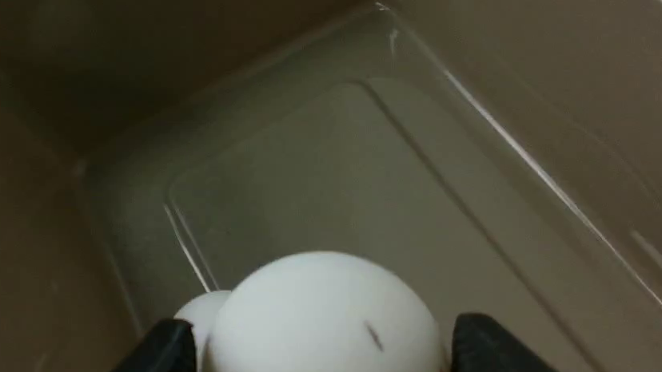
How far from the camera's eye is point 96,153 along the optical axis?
0.32 meters

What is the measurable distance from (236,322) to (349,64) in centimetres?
23.1

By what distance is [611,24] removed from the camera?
226mm

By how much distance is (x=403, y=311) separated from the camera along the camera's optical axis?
0.11m

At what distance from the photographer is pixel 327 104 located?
0.32 metres

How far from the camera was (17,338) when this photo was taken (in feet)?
0.64

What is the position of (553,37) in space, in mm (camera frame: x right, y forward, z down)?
(76, 252, -51)

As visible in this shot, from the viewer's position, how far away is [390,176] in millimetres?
296

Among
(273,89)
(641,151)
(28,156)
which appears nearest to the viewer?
(641,151)

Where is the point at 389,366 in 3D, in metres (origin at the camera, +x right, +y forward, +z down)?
(0.009, 0.106, 0.026)

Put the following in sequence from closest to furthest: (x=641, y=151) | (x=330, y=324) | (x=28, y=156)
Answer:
(x=330, y=324)
(x=641, y=151)
(x=28, y=156)

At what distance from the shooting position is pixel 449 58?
31.8 cm

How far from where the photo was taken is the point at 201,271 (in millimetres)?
283

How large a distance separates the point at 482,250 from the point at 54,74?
18.3cm

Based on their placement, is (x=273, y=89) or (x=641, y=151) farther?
(x=273, y=89)

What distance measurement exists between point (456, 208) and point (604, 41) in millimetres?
83

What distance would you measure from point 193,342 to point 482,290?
0.550 feet

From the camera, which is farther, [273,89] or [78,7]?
[273,89]

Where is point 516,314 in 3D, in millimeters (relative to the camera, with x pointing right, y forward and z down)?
(65, 258, 45)

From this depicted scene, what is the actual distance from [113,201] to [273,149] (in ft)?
0.24

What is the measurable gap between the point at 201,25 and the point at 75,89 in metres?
0.06

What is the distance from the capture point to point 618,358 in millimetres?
245
